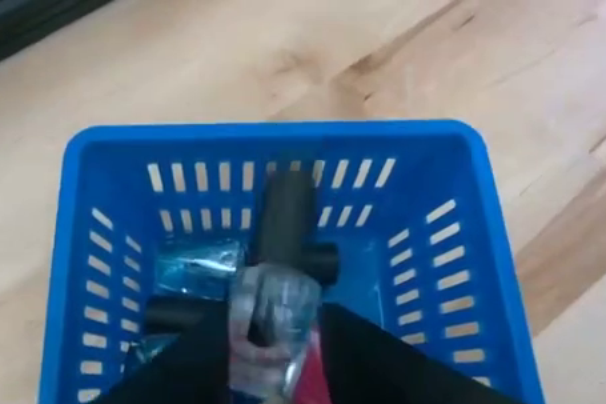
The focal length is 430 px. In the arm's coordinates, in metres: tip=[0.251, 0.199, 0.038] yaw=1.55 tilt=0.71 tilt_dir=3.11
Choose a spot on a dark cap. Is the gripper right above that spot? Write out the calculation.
Dark cap: pixel (321, 263)
Spot straight below the gripper: (279, 319)
Error right in the picture ~ 0.014 m
Error up in the picture ~ 0.017 m
Picture right, in the arm's axes = (cos(yaw), sin(yaw)) = (cos(1.55), sin(1.55)) = (0.021, 1.000)
Picture up, in the arm's axes = (-sin(yaw), cos(yaw)) = (-1.000, 0.021)
Move = error right * picture right + error up * picture up = 0.014 * (0.021, 1.000) + 0.017 * (-1.000, 0.021) = (-0.017, 0.014) m
Target = tip + move = (0.251, 0.199) + (-0.017, 0.014) = (0.234, 0.213) m
Distance to move = sqrt((-0.017)**2 + 0.014**2) = 0.022 m
Lined up (within 0.02 m)? 0.022 >= 0.02, so no
